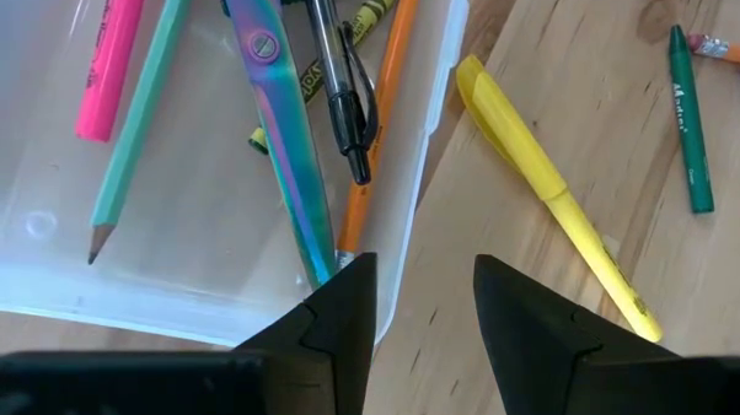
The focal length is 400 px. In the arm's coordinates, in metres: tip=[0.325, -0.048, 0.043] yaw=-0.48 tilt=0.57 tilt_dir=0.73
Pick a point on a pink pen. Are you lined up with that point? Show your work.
Pink pen: at (96, 108)
Spot straight below the gripper: (400, 275)
Gap right in the image ≈ -0.102 m
Gap up in the image ≈ 0.053 m
Image right, in the arm's axes = (cos(yaw), sin(yaw)) = (cos(-0.48), sin(-0.48)) = (0.887, -0.462)
Image up, in the arm's axes = (-sin(yaw), cos(yaw)) = (0.462, 0.887)
Move = gap right × image right + gap up × image up = -0.102 × (0.887, -0.462) + 0.053 × (0.462, 0.887) = (-0.066, 0.094) m
Target = tip + move = (0.325, -0.048) + (-0.066, 0.094) = (0.259, 0.046) m
Distance to move = √((-0.066)² + 0.094²) = 0.115 m
Lined up (within 0.02 m)? 0.115 ≥ 0.02, so no
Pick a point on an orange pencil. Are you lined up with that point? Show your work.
Orange pencil: at (386, 92)
Spot straight below the gripper: (400, 275)
Gap right in the image ≈ -0.007 m
Gap up in the image ≈ 0.068 m
Image right, in the arm's axes = (cos(yaw), sin(yaw)) = (cos(-0.48), sin(-0.48)) = (0.887, -0.462)
Image up, in the arm's axes = (-sin(yaw), cos(yaw)) = (0.462, 0.887)
Move = gap right × image right + gap up × image up = -0.007 × (0.887, -0.462) + 0.068 × (0.462, 0.887) = (0.025, 0.064) m
Target = tip + move = (0.325, -0.048) + (0.025, 0.064) = (0.350, 0.016) m
Distance to move = √(0.025² + 0.064²) = 0.069 m
Lined up (within 0.02 m)? 0.069 ≥ 0.02, so no
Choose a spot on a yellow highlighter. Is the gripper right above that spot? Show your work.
Yellow highlighter: at (498, 120)
Spot straight below the gripper: (400, 275)
Gap right in the image ≈ 0.035 m
Gap up in the image ≈ 0.058 m
Image right, in the arm's axes = (cos(yaw), sin(yaw)) = (cos(-0.48), sin(-0.48)) = (0.887, -0.462)
Image up, in the arm's axes = (-sin(yaw), cos(yaw)) = (0.462, 0.887)
Move = gap right × image right + gap up × image up = 0.035 × (0.887, -0.462) + 0.058 × (0.462, 0.887) = (0.058, 0.035) m
Target = tip + move = (0.325, -0.048) + (0.058, 0.035) = (0.383, -0.013) m
Distance to move = √(0.058² + 0.035²) = 0.068 m
Lined up (within 0.02 m)? 0.068 ≥ 0.02, so no
